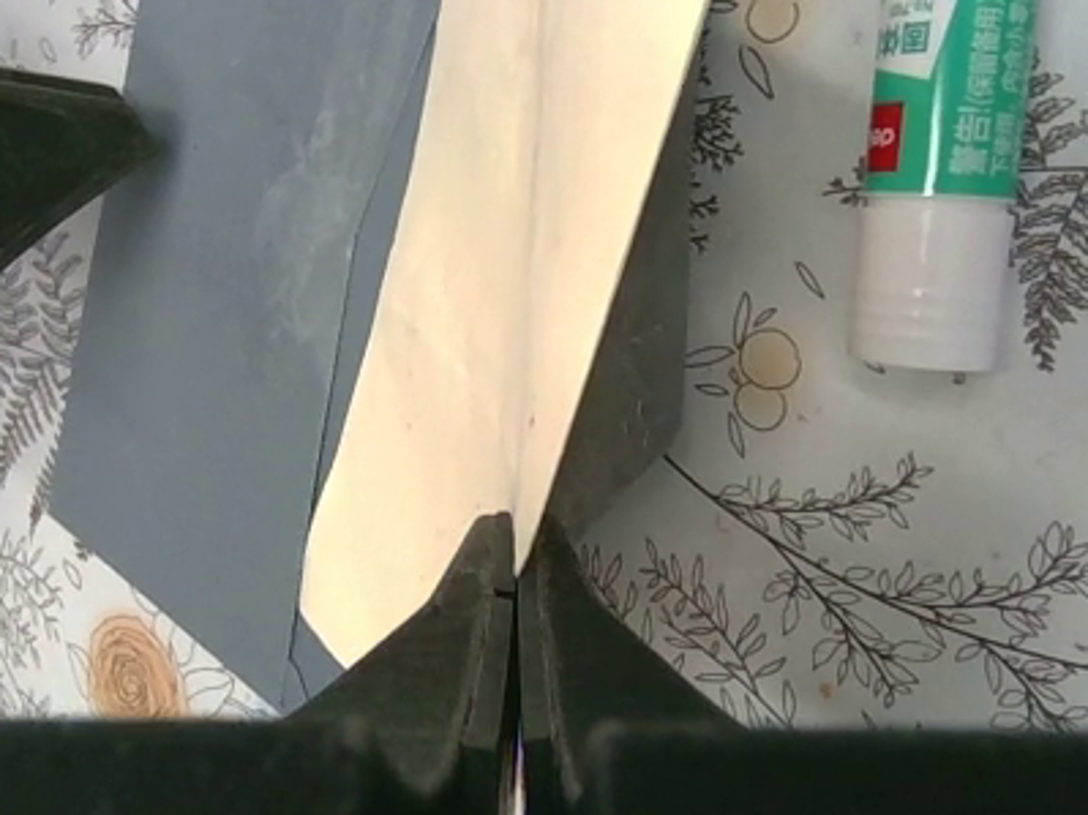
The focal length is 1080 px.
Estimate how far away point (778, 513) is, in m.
0.17
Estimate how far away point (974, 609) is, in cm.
15.6
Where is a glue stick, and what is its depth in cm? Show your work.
Position in the image: (958, 64)
Edges: (880, 41), (1032, 59)
Size in the image = sqrt((1032 - 880)**2 + (59 - 41)**2) = 153 px
True size ~ 1.9 cm
Depth = focal length * true size / size in the image = 1080 * 1.9 / 153 = 13.4 cm
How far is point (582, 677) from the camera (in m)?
0.09
